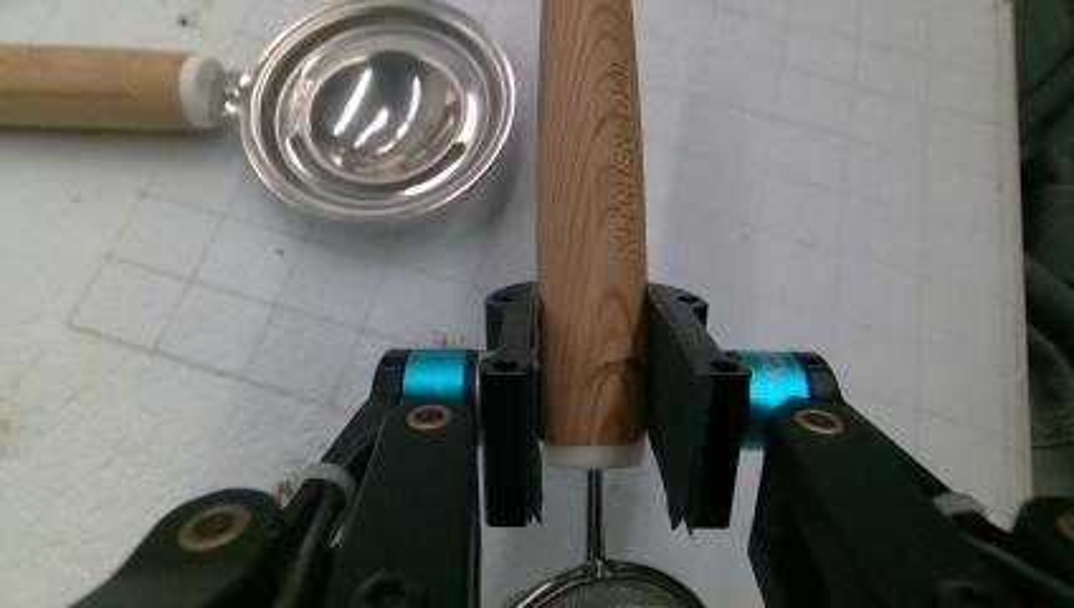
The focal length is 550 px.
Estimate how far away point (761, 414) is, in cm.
7.4
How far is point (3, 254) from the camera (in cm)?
14.4
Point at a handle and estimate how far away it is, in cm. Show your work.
Position in the image: (72, 87)
Edge pixels: (112, 49), (112, 127)
Size in the image = 127 - 49 = 78 px
Physical size ≈ 2.0 cm
Distance = focal length * physical size / size in the image = 550 * 2.0 / 78 = 14.1 cm
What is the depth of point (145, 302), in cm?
14.1
